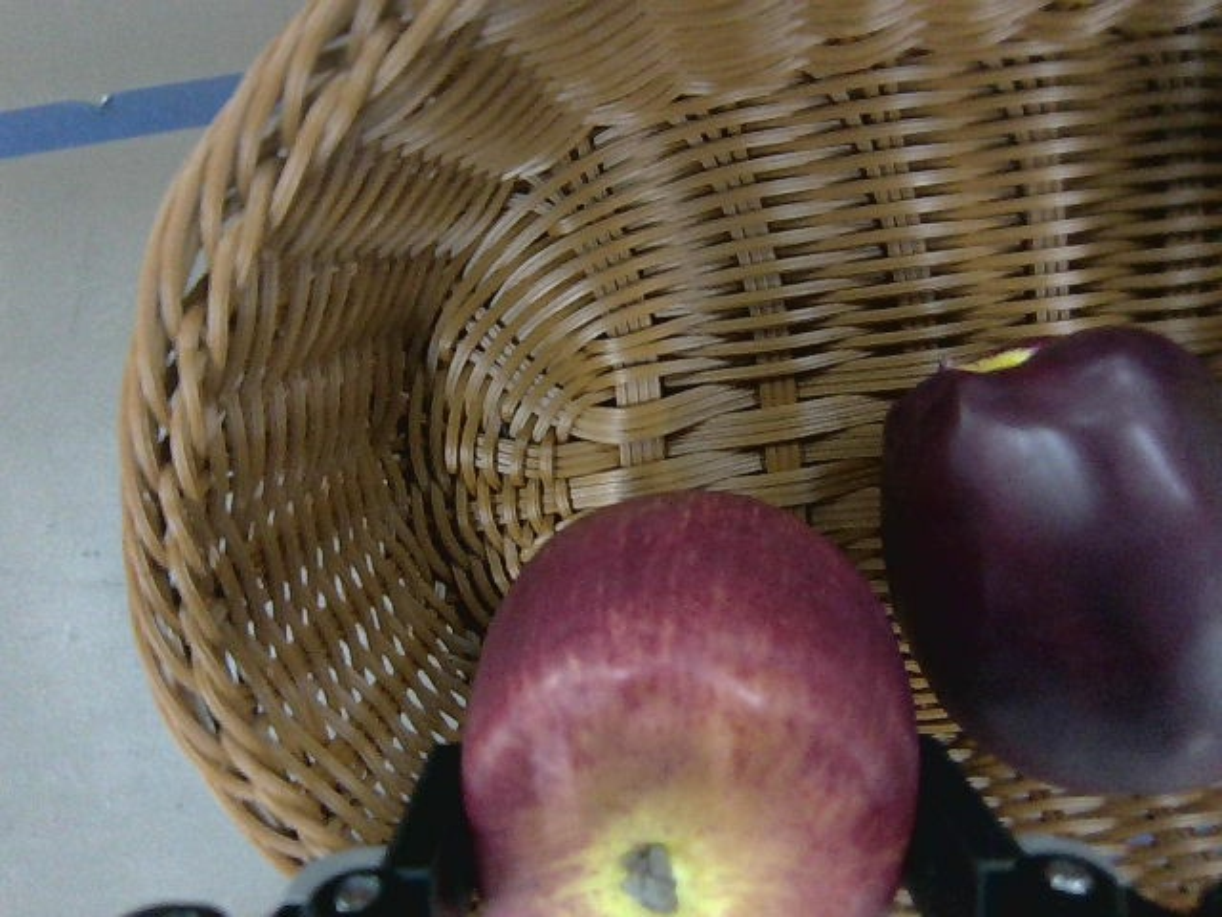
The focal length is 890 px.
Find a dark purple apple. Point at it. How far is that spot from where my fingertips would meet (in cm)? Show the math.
Where the fingertips would meet: pixel (680, 778), depth ≈ 16.0 cm
Dark purple apple: pixel (1054, 467), depth ≈ 15.5 cm
Ahead = object depth - fingertip depth = 15.5 - 16.0 = -0.5 cm
Right of the fingertips ≈ 6.5 cm
Down from the fingertips ≈ -5.6 cm
Straight-line distance = √(ahead² + right² + down²) = √((-0.5)² + 6.5² + (-5.6)²) = 8.6 cm
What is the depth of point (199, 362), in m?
0.148
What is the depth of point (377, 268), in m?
0.182
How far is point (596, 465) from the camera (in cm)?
21.7
